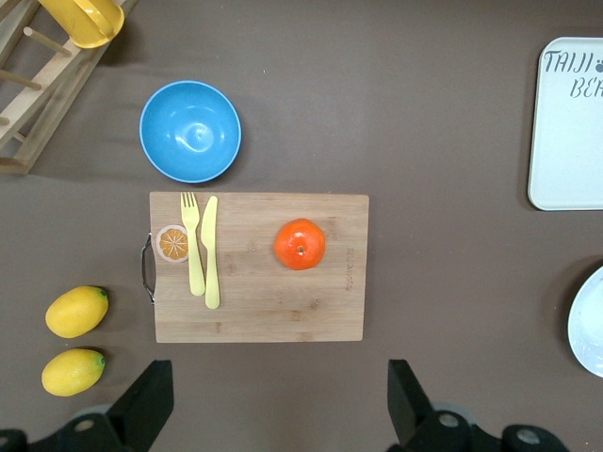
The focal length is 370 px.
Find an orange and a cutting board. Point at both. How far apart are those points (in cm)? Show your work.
Orange: at (300, 240), depth ≈ 50.6 cm
Cutting board: at (273, 303), depth ≈ 57.4 cm
Difference across the image ≈ 11.0 cm
Depth difference = 57.4 - 50.6 = 6.8 cm
Straight-line distance = √(difference across the image² + depth difference²) = √(11.0² + 6.8²) = 12.9 cm
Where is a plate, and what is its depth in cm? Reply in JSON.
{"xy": [585, 325], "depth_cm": 61.6}
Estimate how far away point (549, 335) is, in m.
0.634
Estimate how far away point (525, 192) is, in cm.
59.3
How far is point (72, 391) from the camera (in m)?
0.529
